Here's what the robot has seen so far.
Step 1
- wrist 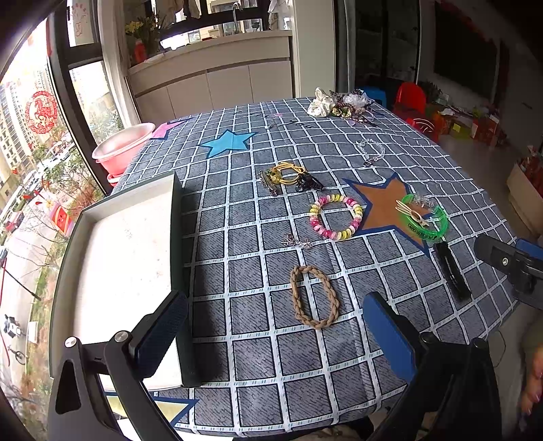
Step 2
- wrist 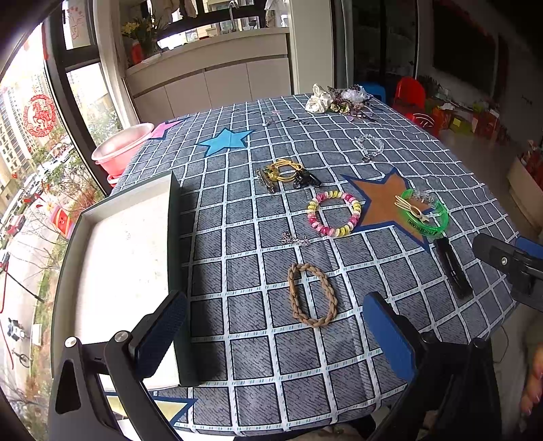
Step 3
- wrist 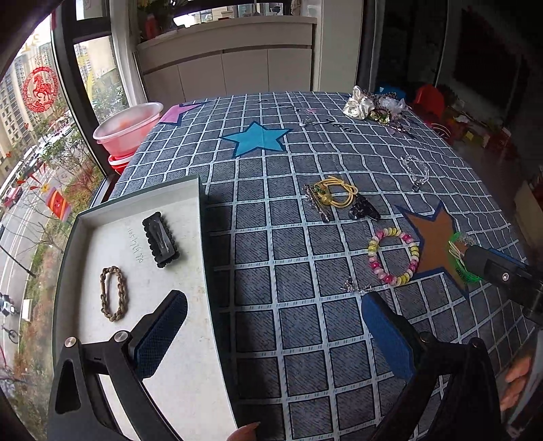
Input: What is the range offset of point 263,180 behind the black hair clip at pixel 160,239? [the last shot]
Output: by 6.5 cm
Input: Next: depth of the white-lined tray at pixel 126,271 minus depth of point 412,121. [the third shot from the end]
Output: -96.0 cm.
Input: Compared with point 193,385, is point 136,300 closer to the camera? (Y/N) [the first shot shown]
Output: N
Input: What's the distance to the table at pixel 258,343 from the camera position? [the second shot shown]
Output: That's 16.1 cm.
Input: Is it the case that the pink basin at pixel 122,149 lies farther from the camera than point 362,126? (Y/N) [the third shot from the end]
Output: Y
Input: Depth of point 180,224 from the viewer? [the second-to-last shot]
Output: Point 180,224 sits about 25.7 cm away.
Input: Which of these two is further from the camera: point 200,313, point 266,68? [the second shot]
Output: Looks like point 266,68.
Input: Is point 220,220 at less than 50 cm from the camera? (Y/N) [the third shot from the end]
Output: Y
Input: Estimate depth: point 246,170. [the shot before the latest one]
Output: 31.2 cm or so.
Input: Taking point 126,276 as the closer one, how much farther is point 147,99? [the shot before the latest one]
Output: Close to 83.3 cm.
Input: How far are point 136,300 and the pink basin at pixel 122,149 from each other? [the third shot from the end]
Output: I get 92.0 cm.
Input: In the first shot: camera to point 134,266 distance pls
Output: I'd estimate 21.5 cm.
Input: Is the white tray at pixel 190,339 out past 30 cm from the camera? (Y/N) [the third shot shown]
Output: N
